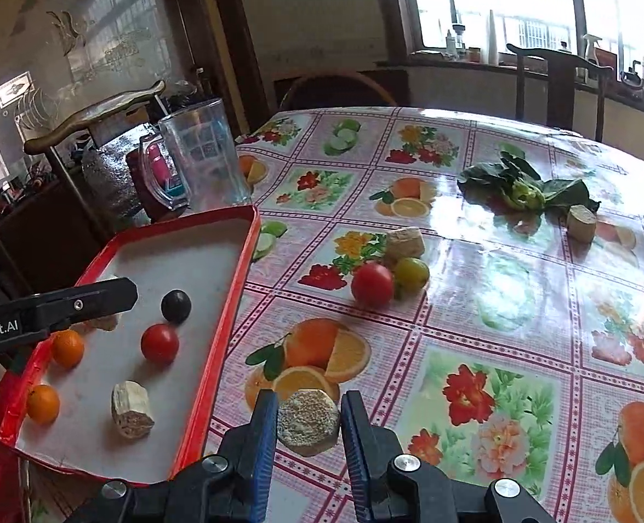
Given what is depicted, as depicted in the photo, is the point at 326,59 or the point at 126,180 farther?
the point at 326,59

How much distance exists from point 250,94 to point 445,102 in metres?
1.03

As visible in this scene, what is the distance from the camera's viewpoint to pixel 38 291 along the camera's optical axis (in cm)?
91.5

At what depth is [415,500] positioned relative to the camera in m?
0.06

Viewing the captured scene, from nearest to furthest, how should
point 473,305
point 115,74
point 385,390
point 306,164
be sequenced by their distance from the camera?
point 385,390 → point 473,305 → point 306,164 → point 115,74

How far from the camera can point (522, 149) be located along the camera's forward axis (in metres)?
0.40

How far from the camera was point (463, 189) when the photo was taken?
1.231 ft

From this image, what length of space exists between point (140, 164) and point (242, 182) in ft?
0.44

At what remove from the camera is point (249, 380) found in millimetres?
215

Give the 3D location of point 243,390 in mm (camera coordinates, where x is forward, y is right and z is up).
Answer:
(208, -52, -85)

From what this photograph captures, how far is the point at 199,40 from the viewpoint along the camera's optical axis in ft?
4.45

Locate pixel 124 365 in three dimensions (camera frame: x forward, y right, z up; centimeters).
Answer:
(23.7, -16.5, -8.2)

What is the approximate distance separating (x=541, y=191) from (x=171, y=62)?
170.9 cm

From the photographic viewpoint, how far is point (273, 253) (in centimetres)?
33.4

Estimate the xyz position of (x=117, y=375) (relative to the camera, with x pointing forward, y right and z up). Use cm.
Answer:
(22.9, -16.9, -8.9)

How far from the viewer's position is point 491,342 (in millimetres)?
207

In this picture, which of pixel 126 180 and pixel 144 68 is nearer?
pixel 126 180

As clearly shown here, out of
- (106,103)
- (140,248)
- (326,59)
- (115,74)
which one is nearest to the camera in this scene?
(140,248)

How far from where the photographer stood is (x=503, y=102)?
122.5 centimetres

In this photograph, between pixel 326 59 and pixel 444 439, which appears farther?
pixel 326 59

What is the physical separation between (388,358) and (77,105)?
1.60 meters

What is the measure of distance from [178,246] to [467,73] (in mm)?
1494

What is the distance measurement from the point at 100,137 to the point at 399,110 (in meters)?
0.69
